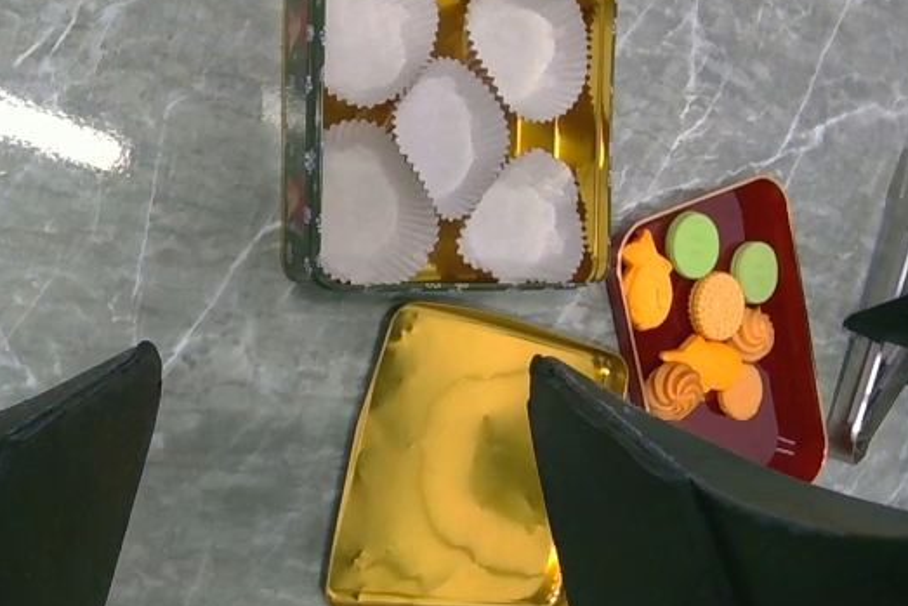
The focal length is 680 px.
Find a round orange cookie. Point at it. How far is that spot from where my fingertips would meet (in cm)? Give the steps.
Where the fingertips would meet: pixel (341, 366), depth ≈ 14.9 cm
Round orange cookie: pixel (716, 306), depth ≈ 46.2 cm
Ahead = object depth - fingertip depth = 46.2 - 14.9 = 31.3 cm
Right of the fingertips ≈ 24.3 cm
Down from the fingertips ≈ -0.4 cm
Distance = √(ahead² + right² + down²) = √(31.3² + 24.3² + (-0.4)²) = 39.6 cm
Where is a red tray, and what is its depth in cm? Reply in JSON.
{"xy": [785, 436], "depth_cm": 51.5}
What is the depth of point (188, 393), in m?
0.333
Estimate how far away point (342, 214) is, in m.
0.345
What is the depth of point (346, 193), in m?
0.345
